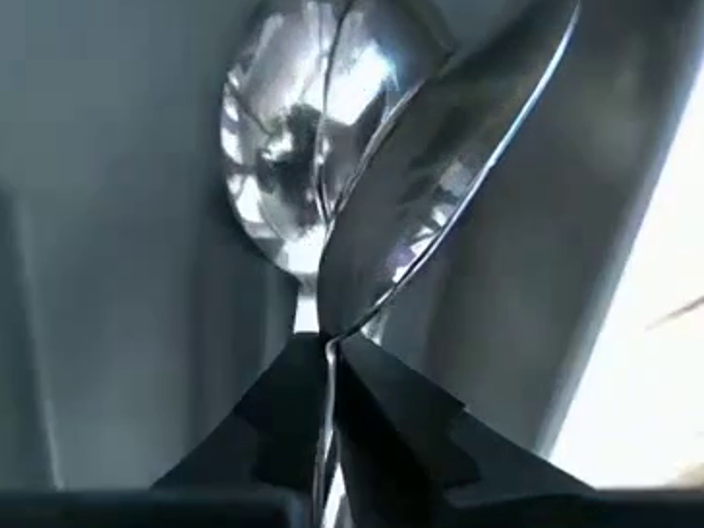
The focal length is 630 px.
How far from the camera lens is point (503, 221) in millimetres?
159

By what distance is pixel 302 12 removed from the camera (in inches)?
4.78

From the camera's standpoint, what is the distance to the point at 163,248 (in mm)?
141

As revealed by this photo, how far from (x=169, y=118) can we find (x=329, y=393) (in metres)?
0.073

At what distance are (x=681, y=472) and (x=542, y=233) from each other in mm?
112

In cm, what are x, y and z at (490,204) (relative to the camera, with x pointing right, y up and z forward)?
(3.2, 1.4, 15.6)

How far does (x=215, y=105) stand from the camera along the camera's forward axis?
128 mm

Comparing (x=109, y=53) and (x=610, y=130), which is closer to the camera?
(x=109, y=53)

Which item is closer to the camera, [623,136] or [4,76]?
[4,76]

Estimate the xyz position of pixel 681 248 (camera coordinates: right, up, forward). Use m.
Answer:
(0.084, 0.004, 0.172)

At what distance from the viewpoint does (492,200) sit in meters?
0.155

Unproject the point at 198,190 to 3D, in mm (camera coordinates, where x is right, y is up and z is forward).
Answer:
(-34, 16, 136)

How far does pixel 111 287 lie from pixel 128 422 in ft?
0.135

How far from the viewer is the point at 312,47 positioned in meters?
0.123

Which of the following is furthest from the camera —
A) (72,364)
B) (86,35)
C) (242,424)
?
(72,364)

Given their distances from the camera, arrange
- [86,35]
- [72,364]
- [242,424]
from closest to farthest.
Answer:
[242,424]
[86,35]
[72,364]

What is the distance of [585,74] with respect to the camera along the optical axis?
143 mm

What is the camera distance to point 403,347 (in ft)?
0.564

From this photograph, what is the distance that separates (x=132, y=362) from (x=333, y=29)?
93mm

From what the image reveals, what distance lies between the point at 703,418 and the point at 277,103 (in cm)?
16.7

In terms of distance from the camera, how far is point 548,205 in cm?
15.8

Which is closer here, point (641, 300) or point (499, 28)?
point (499, 28)
